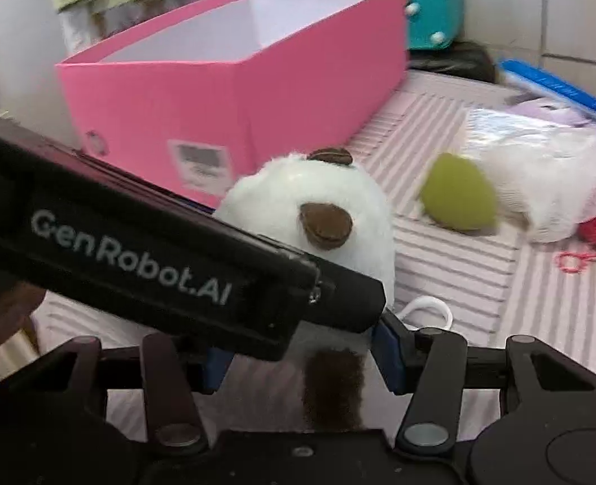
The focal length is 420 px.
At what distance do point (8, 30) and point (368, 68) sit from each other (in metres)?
1.596

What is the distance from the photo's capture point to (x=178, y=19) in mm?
388

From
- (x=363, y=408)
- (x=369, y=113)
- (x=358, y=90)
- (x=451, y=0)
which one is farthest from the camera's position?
(x=451, y=0)

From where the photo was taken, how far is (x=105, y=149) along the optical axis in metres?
0.309

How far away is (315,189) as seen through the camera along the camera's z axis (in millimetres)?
129

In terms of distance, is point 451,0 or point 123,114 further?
point 451,0

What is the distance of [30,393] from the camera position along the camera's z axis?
0.063 m

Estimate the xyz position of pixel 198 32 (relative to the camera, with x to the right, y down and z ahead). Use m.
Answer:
(-0.111, -0.232, 0.418)

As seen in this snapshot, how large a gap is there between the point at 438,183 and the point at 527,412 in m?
0.193

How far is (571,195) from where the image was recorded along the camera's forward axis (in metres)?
0.188

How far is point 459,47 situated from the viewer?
2.861 feet

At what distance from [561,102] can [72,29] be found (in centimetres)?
119.0

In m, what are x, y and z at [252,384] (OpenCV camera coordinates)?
(-0.021, 0.066, 0.189)

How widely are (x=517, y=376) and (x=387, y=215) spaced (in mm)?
77

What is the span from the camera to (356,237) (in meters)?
0.126

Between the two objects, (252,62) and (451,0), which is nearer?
(252,62)

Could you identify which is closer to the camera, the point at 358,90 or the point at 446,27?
the point at 358,90

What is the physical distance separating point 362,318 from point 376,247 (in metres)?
0.024

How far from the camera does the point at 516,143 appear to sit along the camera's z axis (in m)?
0.228

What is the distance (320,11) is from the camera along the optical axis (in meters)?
0.430

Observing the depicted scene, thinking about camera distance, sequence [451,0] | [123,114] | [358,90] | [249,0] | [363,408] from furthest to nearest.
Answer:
[451,0], [249,0], [358,90], [123,114], [363,408]

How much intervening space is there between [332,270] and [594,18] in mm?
1122

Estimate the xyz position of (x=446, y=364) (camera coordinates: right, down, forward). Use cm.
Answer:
(3.2, 2.6, 8.4)
